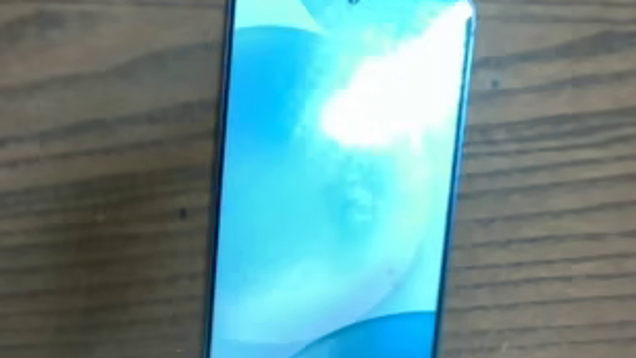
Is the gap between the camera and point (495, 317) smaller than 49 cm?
yes
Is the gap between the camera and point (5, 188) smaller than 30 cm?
yes
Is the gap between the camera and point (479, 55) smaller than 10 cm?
no
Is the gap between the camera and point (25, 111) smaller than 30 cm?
yes
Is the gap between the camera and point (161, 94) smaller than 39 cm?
yes
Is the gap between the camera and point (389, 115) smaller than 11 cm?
no
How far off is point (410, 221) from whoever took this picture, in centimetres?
21.3
